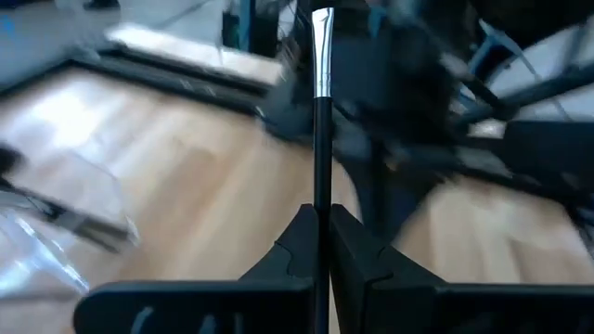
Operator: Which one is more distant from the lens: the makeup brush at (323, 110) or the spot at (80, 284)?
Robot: I think the spot at (80, 284).
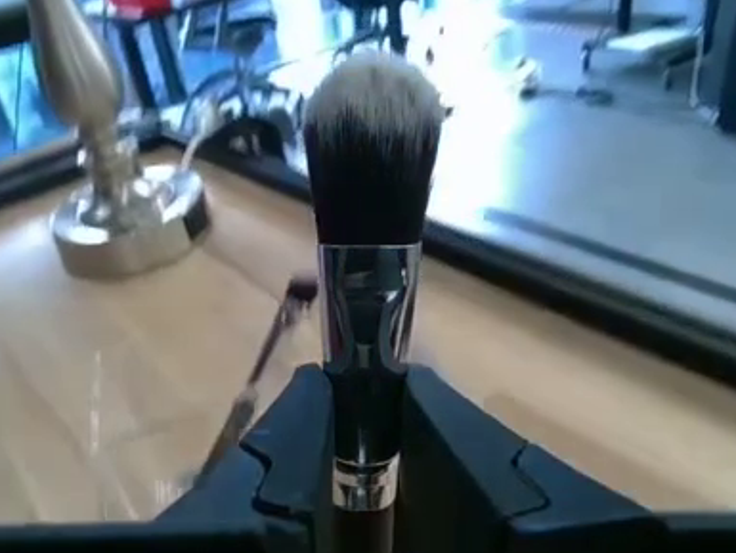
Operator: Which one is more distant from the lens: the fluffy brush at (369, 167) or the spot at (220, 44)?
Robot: I think the spot at (220, 44).
